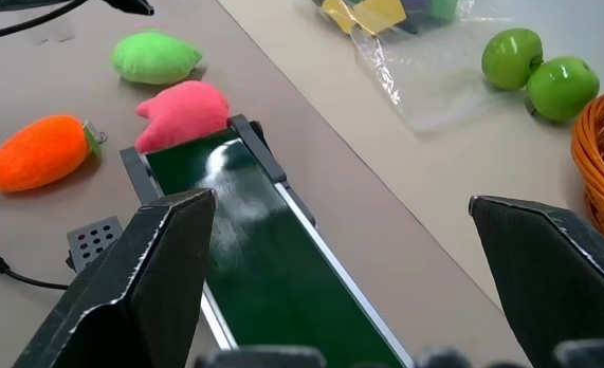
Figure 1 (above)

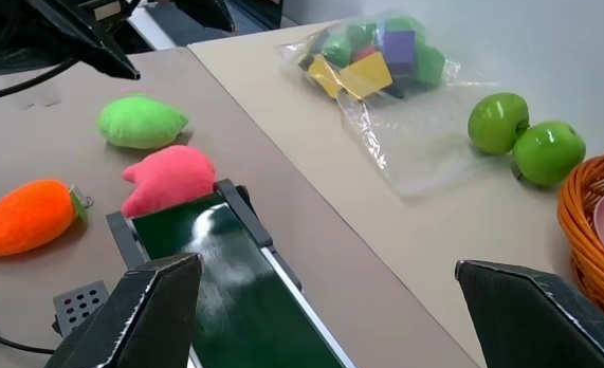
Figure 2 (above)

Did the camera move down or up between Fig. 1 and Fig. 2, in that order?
up

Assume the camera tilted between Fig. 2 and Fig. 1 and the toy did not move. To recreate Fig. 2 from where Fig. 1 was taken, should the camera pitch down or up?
up

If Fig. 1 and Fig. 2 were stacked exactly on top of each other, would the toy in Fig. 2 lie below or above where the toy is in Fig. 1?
below

